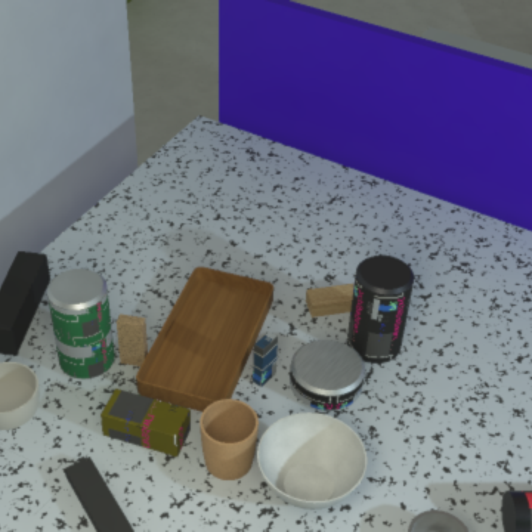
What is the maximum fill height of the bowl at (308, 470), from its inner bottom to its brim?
5.0 centimeters
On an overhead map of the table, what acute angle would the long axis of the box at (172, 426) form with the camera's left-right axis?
18°
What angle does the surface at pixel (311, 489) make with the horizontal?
0°
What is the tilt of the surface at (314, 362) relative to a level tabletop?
0°
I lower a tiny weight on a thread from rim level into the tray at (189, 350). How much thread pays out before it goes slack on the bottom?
2.1 centimeters
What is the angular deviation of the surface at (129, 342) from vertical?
0°
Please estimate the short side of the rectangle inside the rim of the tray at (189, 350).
10.3 centimeters
